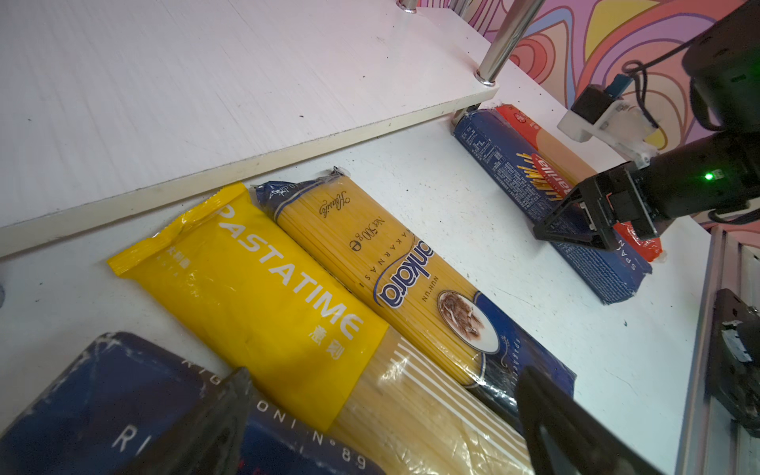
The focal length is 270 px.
Input: What is the projected distance from the fingertips to the spaghetti box near (613, 271) along the approach direction in cm? Just the number.
Output: 17.7
Input: left or right of the jaws: the spaghetti box near (613, 271)
Output: right
